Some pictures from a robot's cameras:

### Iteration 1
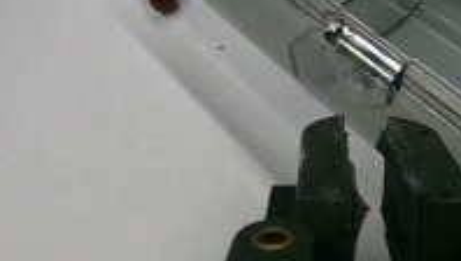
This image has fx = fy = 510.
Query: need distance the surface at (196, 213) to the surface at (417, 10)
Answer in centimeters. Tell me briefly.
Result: roughly 9.8 centimetres
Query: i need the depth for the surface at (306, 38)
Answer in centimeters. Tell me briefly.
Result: I'd estimate 12.2 centimetres.
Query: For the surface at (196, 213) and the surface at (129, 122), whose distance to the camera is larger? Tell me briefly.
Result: The more distant is the surface at (129, 122).
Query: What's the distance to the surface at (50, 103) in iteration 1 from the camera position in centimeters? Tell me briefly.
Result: Looks like 17.7 centimetres.

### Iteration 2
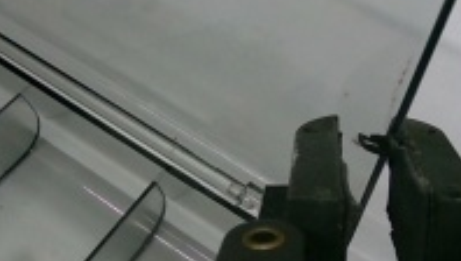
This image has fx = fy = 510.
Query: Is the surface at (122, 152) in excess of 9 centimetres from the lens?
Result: Yes.

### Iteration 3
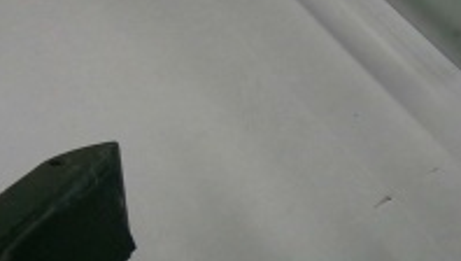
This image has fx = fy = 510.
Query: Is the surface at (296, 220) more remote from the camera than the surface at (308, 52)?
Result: No.
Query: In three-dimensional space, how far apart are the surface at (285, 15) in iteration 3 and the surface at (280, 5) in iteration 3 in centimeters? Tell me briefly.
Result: It's about 0.5 centimetres.
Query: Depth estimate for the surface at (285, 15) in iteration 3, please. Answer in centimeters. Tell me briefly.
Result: The depth is 18.4 centimetres.
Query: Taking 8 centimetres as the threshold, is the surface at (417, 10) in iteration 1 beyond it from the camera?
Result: Yes.
